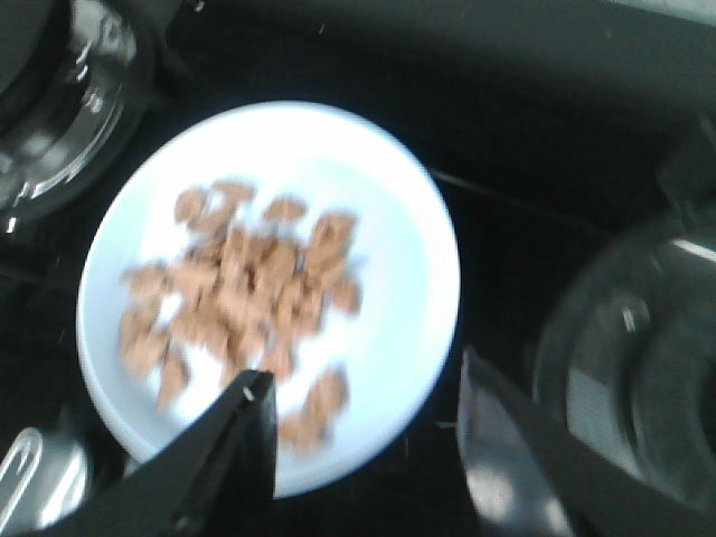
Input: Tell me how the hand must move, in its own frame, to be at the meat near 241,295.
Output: 6.0 centimeters left, 4.4 centimeters down, 15.1 centimeters forward
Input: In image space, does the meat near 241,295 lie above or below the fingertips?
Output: above
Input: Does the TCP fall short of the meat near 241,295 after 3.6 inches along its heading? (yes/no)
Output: yes
